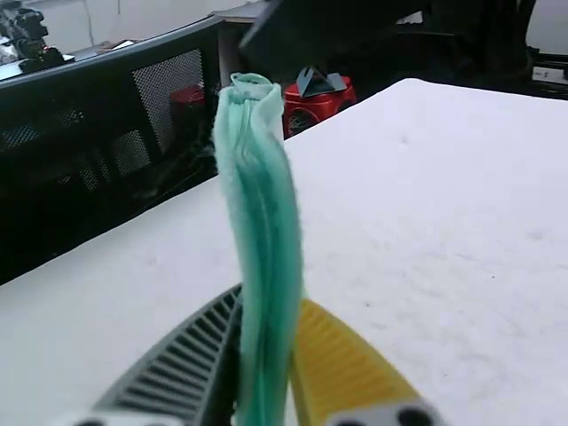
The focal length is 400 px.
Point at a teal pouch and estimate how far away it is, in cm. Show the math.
Location: (253, 166)
Opposite edges: (238, 251), (300, 246)
Size in the image = √((300 − 238)² + (251 − 246)²) = 62 px
Actual size ≈ 1.8 cm
Distance from the camera = focal length × actual size ÷ size in the image = 400 × 1.8 ÷ 62 = 11.6 cm
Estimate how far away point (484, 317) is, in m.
0.300
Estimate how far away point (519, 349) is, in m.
0.274
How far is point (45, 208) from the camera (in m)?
0.592
